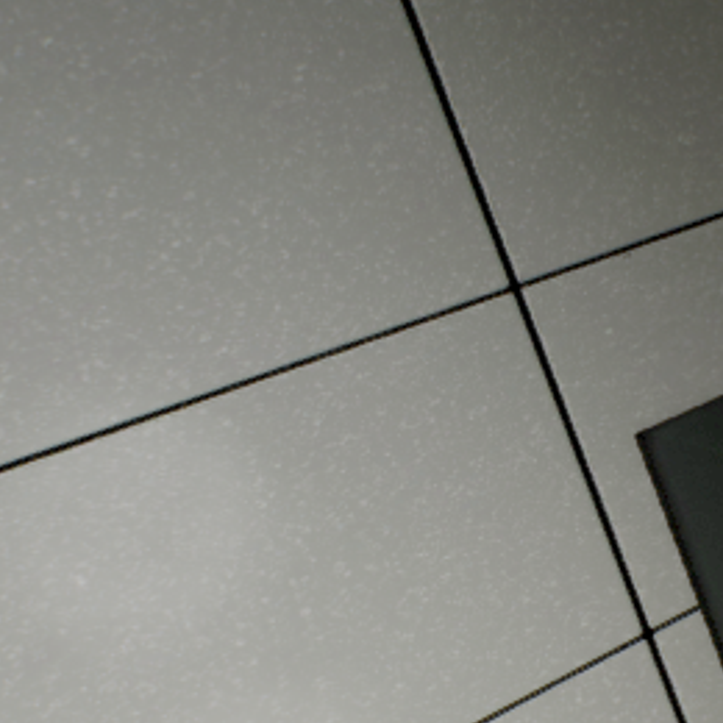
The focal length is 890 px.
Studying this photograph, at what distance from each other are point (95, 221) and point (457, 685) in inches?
26.6

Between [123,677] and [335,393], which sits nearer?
[123,677]

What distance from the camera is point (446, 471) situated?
1088 millimetres

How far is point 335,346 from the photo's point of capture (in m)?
1.09

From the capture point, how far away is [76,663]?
38.1 inches

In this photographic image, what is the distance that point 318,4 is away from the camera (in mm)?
1157

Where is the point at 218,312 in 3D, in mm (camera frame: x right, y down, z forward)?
(-155, -47, 1066)

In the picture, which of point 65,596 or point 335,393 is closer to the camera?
point 65,596

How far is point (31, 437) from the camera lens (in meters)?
1.00

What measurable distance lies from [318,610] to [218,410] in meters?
0.26

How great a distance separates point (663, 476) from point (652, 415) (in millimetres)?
87

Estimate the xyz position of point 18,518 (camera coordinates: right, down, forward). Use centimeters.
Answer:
(-35, 17, 98)

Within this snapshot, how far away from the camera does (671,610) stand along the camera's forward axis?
1117 millimetres

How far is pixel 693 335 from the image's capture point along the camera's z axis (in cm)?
119

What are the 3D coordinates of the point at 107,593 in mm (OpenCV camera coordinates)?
(-270, 258, 988)

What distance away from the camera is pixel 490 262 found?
1148 mm

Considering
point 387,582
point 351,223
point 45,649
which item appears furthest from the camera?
point 351,223

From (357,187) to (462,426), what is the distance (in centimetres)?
32

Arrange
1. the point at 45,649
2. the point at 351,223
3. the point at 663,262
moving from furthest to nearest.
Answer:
the point at 663,262 → the point at 351,223 → the point at 45,649

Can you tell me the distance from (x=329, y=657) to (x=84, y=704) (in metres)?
0.26

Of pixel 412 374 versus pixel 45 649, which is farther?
pixel 412 374

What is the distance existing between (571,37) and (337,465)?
65 cm

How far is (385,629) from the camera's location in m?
1.04
